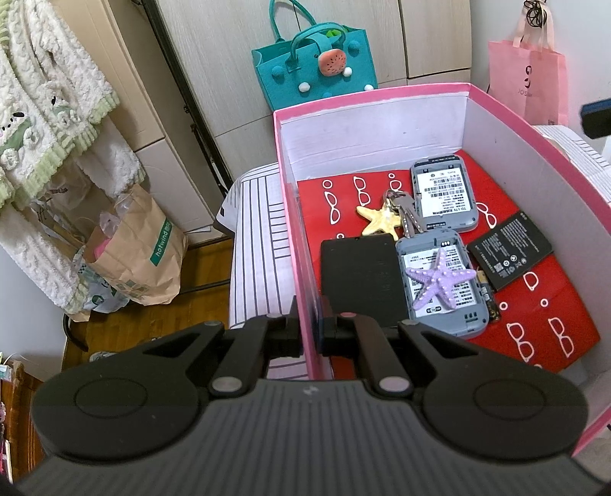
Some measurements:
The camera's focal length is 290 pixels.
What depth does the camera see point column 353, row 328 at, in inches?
Depth: 3.8 in.

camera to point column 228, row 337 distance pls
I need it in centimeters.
That's 8.6 cm.

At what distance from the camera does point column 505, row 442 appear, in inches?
The depth is 1.3 in.

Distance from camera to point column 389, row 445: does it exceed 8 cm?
no

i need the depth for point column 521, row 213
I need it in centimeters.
I'd say 19.7 cm.

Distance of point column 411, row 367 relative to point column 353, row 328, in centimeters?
2.8 cm or so.

